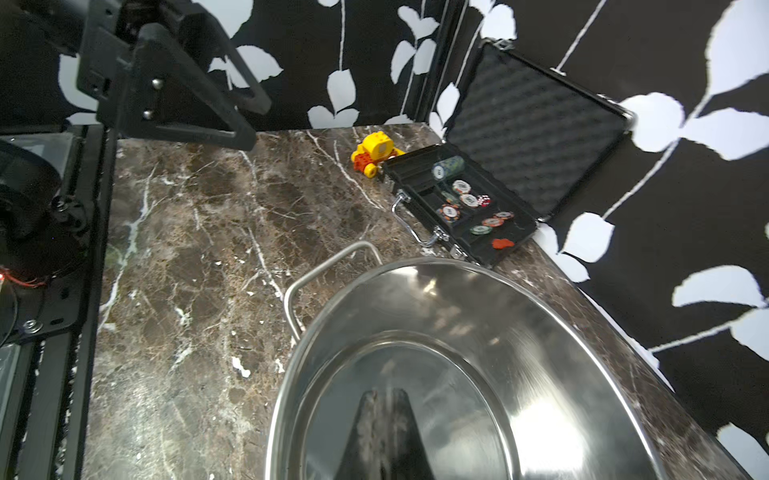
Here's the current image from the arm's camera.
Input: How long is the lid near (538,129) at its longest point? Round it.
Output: At full length, the lid near (538,129) measures close to 29 cm.
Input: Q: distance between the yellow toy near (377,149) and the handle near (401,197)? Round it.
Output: The real-world distance between the yellow toy near (377,149) and the handle near (401,197) is approximately 12 cm.
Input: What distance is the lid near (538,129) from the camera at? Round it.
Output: The lid near (538,129) appears at a camera distance of 50 cm.
